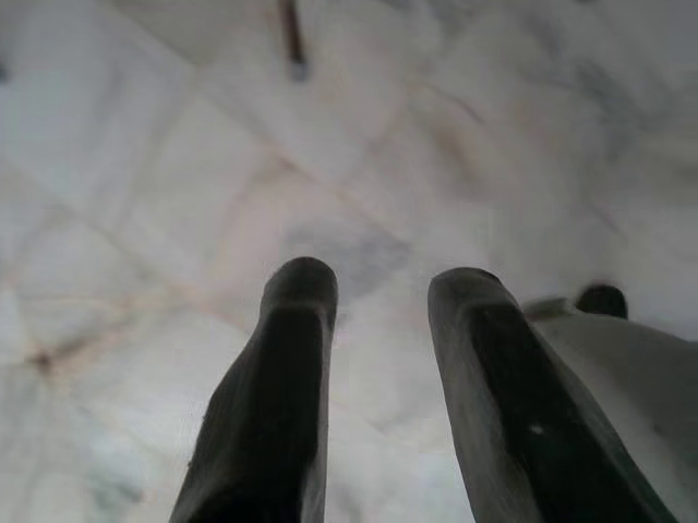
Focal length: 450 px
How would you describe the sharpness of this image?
Soft and somewhat blurry
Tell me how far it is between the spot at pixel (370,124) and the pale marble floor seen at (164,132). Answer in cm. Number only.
29.6
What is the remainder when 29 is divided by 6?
5
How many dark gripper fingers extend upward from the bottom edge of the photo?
Two
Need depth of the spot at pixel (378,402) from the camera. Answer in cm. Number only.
61.8
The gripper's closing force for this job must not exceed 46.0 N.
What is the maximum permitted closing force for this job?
46.0 N
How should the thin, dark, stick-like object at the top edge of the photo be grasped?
Gently, across its narrow width
